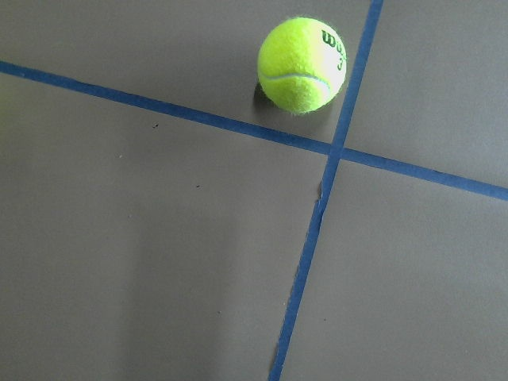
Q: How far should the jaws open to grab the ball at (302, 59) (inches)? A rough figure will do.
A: Roughly 3 in.
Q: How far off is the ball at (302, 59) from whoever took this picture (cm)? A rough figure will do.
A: Approximately 26 cm.
